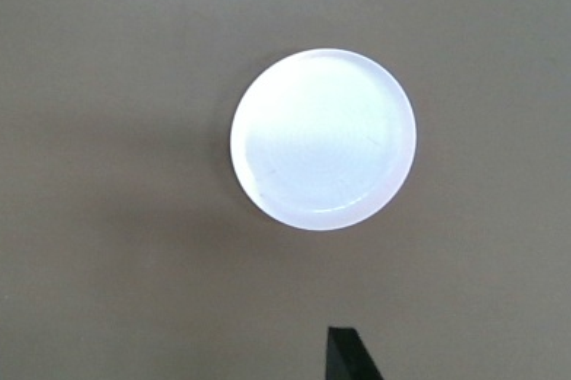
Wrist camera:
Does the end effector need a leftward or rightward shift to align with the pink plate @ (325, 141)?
Horizontally, the pink plate @ (325, 141) is offset from the gripper to the right.

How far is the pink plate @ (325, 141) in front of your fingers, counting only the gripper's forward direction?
Looking down the gripper's axis, the fingertips are behind the pink plate @ (325, 141) by 41.5 centimetres.

